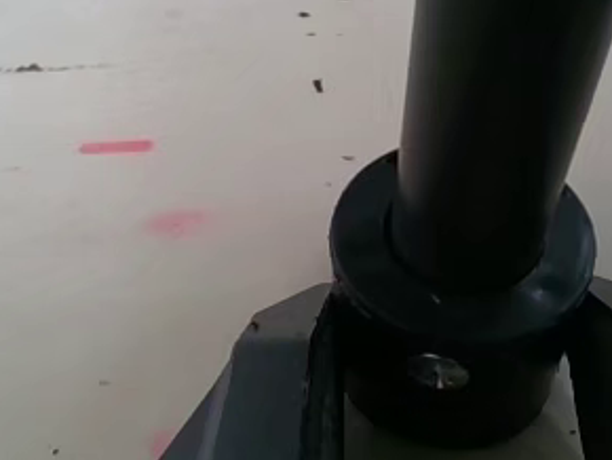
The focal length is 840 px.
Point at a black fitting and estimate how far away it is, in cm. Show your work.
Pixel: (450, 366)
Edge pixels: (339, 284), (563, 329)
Size in pixels = sqrt((563 - 339)**2 + (329 - 284)**2) = 228 px
Actual size ~ 2.3 cm
Distance from the camera = focal length * actual size / size in pixels = 840 * 2.3 / 228 = 8.5 cm
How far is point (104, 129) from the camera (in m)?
0.135
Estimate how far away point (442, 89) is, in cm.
6.9
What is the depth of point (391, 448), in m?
0.101
